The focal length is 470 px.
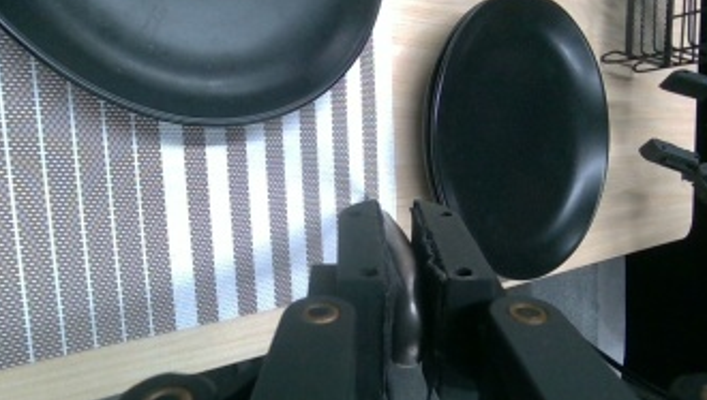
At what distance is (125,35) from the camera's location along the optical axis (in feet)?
0.703

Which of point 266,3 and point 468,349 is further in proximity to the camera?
point 266,3

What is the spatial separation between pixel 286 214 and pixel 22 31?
0.150 m

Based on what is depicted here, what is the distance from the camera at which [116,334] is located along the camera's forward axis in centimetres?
22.6

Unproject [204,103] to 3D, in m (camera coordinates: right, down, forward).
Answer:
(-0.072, -0.047, 0.225)

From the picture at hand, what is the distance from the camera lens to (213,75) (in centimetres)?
23.5

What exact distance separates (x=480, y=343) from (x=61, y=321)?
210 millimetres

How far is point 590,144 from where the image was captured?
1.332 ft

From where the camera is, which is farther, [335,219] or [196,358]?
[335,219]

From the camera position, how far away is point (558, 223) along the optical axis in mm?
392

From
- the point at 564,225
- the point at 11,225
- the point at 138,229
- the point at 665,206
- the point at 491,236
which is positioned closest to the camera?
the point at 11,225

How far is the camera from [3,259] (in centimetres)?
19.9

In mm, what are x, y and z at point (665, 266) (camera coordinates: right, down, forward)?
(1050, 224, 1557)

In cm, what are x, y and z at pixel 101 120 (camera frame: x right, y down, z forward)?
(-11.9, -3.7, 21.8)

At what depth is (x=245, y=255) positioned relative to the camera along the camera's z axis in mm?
262

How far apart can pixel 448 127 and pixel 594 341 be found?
183.4cm

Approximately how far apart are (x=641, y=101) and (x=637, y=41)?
0.065 m

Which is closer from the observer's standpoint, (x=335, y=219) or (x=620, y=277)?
(x=335, y=219)

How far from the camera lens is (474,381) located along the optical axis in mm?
81

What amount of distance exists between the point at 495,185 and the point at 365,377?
30.1 centimetres

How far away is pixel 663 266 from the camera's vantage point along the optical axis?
61.49 inches

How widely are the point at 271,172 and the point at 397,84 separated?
0.366ft

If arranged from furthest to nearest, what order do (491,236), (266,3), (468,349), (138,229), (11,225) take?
(491,236), (266,3), (138,229), (11,225), (468,349)
